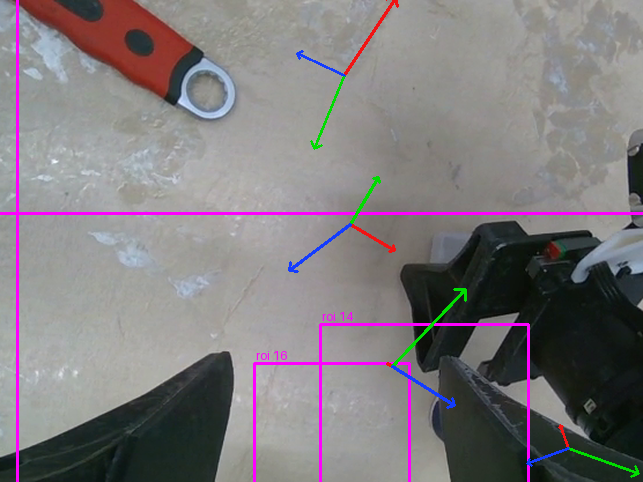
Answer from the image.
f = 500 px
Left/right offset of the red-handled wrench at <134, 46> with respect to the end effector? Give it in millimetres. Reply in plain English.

Lining my fingers up with the red-handled wrench at <134, 46> takes a sideways move of 110 mm to the left.

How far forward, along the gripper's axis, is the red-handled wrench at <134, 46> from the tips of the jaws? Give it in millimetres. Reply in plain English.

The gripper's remaining advance to be level with the red-handled wrench at <134, 46> is 182 mm.

